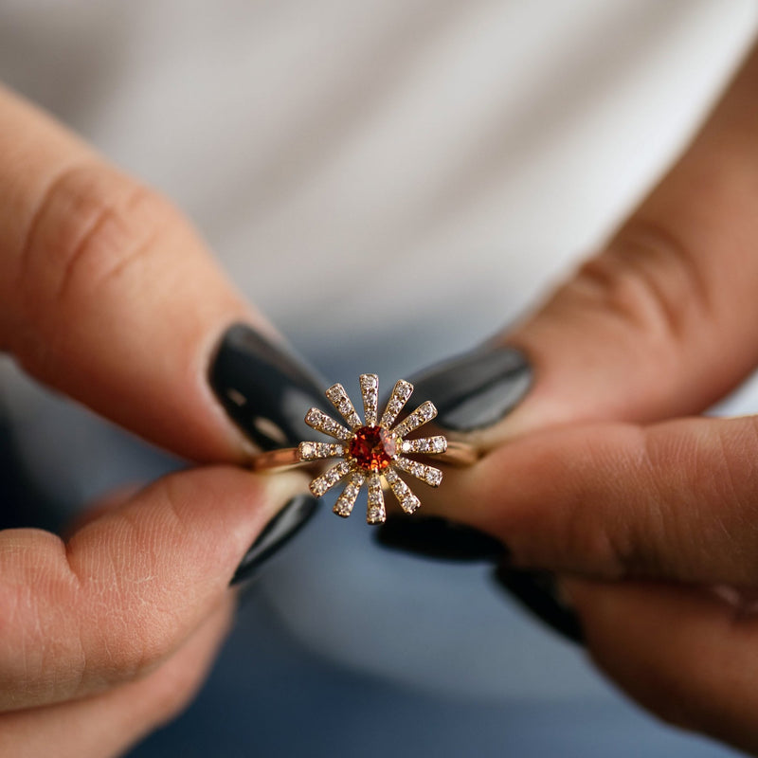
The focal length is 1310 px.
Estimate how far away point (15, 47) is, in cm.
15.6
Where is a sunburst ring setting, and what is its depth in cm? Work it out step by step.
Pixel: (370, 449)
Edge pixels: (253, 460), (473, 449)
Span in the image = sqrt((473 - 253)^2 + (460 - 449)^2) = 220 px
Physical span ≈ 1.9 cm
Depth = focal length * physical span / span in the image = 1310 * 1.9 / 220 = 11.3 cm
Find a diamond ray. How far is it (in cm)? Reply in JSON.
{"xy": [369, 397], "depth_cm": 11.4}
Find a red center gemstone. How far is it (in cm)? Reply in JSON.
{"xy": [372, 447], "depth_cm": 11.4}
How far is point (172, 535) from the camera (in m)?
0.111
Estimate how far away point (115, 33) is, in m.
0.156
